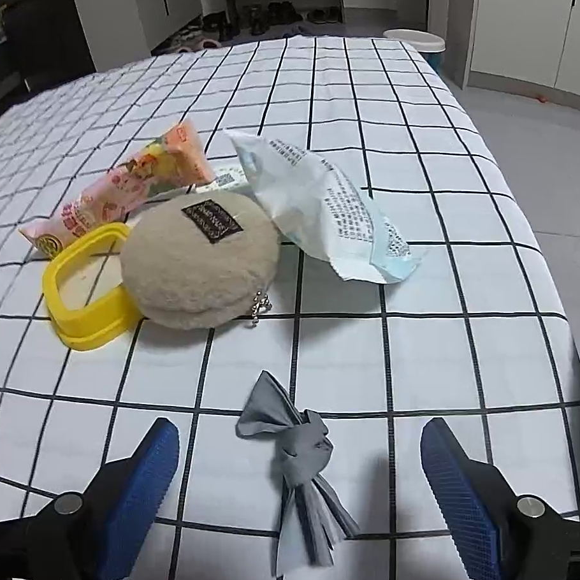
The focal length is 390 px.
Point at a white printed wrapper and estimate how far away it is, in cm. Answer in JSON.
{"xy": [329, 208], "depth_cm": 14.5}
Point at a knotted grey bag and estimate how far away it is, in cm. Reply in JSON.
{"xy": [304, 472], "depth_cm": 12.7}
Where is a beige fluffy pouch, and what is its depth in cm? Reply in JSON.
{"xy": [199, 265], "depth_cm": 14.5}
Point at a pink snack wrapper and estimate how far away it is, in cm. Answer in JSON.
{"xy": [119, 195], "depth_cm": 20.6}
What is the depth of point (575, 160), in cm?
100.6
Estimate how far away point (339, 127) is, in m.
0.270
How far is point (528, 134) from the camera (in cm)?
108.9
